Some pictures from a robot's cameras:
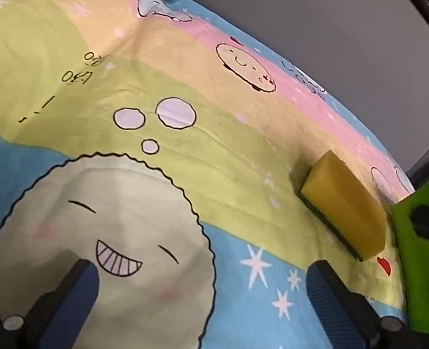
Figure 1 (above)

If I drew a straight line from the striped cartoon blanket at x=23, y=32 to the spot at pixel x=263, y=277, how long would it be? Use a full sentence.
A straight line from the striped cartoon blanket at x=23, y=32 to the spot at pixel x=263, y=277 would be 23.5 cm long.
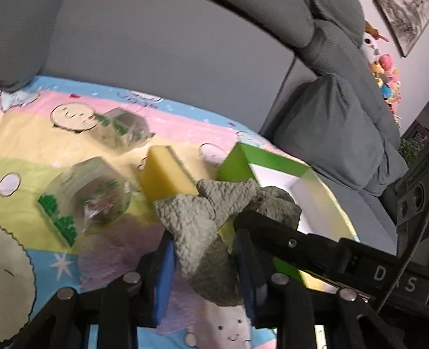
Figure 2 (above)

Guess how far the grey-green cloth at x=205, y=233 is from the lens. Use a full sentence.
The grey-green cloth at x=205, y=233 has a depth from the camera of 11.3 cm.
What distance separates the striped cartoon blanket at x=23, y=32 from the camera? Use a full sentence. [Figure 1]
Measured from the camera, the striped cartoon blanket at x=23, y=32 is 15.8 cm away.
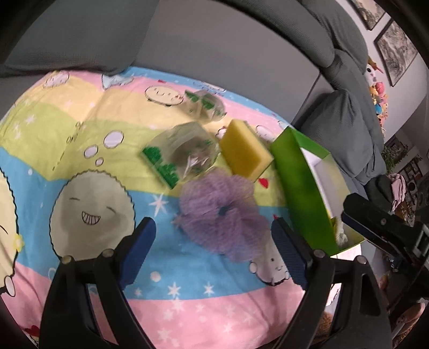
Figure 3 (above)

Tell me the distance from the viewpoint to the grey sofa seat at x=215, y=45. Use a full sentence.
Along the camera's viewing axis, the grey sofa seat at x=215, y=45 is 41.8 cm out.
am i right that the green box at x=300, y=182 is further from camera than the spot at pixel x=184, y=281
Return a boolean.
True
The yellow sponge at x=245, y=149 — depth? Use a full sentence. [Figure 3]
The scene depth at the yellow sponge at x=245, y=149 is 23.1 cm.
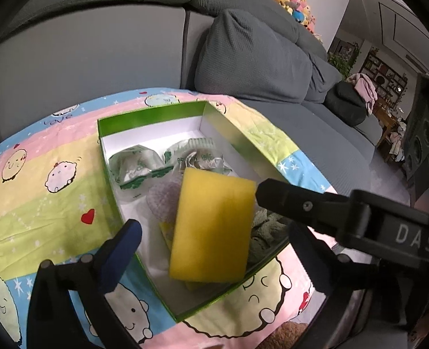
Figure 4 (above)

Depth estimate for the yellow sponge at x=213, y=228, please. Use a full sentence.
Measured from the camera, the yellow sponge at x=213, y=228 is 12.9 cm away.
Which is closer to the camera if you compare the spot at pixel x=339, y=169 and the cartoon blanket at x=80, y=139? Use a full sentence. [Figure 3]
Between the spot at pixel x=339, y=169 and the cartoon blanket at x=80, y=139, the one more in the foreground is the cartoon blanket at x=80, y=139.
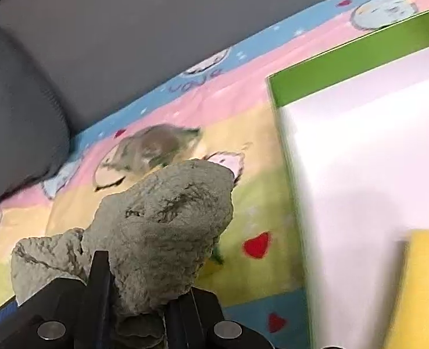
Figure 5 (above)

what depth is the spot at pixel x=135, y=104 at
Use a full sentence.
From the viewpoint of this photo, the spot at pixel x=135, y=104 is 63.0 cm away.
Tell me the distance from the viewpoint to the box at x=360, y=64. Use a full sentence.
From where the picture was taken, the box at x=360, y=64 is about 28.3 cm away.
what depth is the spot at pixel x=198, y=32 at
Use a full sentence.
The scene depth at the spot at pixel x=198, y=32 is 58.0 cm.
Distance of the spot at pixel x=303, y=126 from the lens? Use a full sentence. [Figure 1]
Measured from the camera, the spot at pixel x=303, y=126 is 34.0 cm away.
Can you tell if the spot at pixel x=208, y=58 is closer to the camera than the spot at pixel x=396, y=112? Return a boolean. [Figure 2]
True
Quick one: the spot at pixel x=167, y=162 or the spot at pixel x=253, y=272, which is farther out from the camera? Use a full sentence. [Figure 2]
Looking at the spot at pixel x=253, y=272 and the spot at pixel x=167, y=162, the one further back is the spot at pixel x=167, y=162.
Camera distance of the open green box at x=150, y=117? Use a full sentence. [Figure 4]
The open green box at x=150, y=117 is at a depth of 26.3 cm.
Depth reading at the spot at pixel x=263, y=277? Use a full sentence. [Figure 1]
The distance between the lens and the spot at pixel x=263, y=277 is 16.8 cm.
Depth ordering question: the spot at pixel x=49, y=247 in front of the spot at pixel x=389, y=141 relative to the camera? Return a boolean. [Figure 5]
True
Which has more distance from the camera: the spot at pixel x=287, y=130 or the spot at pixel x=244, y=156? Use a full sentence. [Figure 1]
Out of the spot at pixel x=244, y=156 and the spot at pixel x=287, y=130, the one further from the camera is the spot at pixel x=287, y=130.
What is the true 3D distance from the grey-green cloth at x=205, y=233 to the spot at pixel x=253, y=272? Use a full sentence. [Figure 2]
The spot at pixel x=253, y=272 lies at a distance from the grey-green cloth at x=205, y=233 of about 3.9 cm.
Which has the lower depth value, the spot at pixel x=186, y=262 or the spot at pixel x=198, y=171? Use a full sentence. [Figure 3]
From the camera's viewpoint, the closer of the spot at pixel x=186, y=262 and the spot at pixel x=198, y=171 is the spot at pixel x=186, y=262.
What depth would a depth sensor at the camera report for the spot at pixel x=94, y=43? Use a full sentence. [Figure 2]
The distance between the lens and the spot at pixel x=94, y=43 is 41.8 cm.
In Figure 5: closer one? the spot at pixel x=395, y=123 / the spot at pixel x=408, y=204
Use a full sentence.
Looking at the spot at pixel x=395, y=123 and the spot at pixel x=408, y=204, what sits nearer the lens is the spot at pixel x=408, y=204.
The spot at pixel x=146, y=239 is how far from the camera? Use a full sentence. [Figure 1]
Measured from the camera, the spot at pixel x=146, y=239 is 14.1 cm away.
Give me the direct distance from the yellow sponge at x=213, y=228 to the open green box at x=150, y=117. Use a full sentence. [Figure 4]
The segment joining the yellow sponge at x=213, y=228 and the open green box at x=150, y=117 has a length of 21.6 cm.
